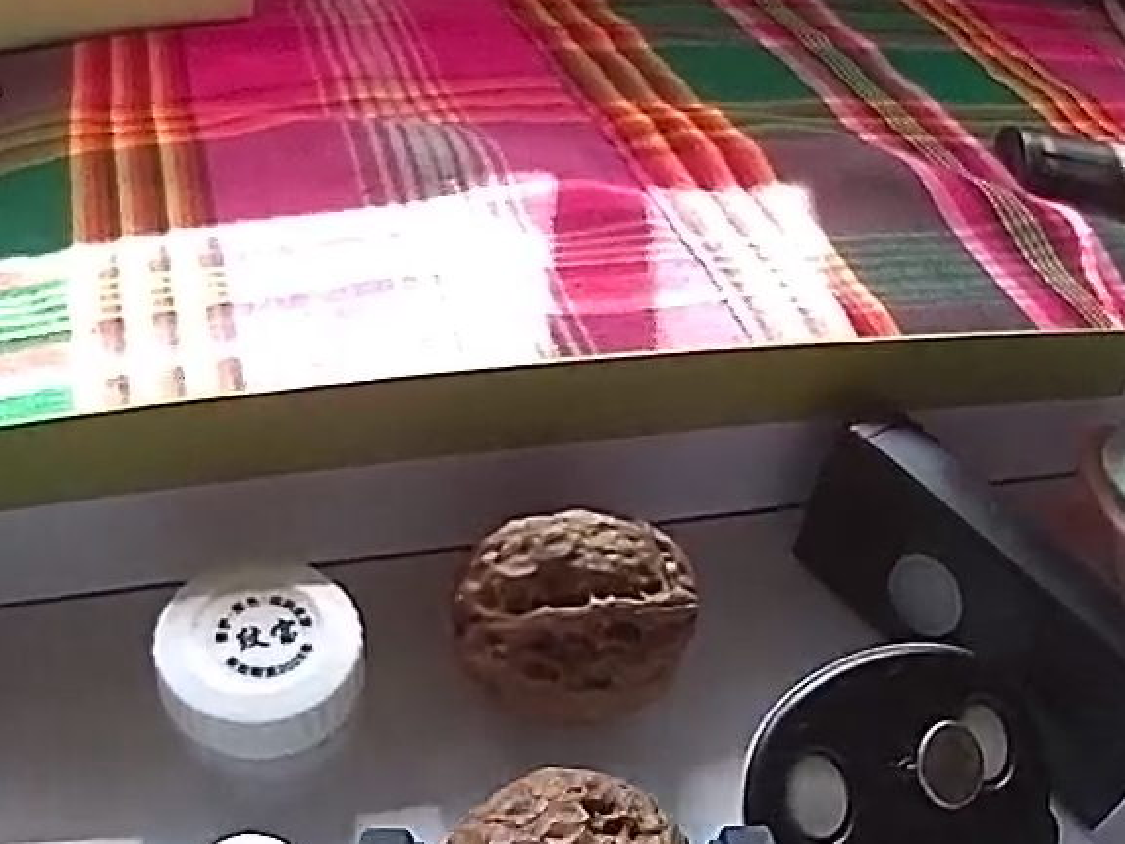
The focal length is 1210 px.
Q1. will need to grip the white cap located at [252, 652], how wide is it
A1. My estimate is 26 mm.

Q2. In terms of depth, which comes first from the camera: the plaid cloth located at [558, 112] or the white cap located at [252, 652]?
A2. It's the white cap.

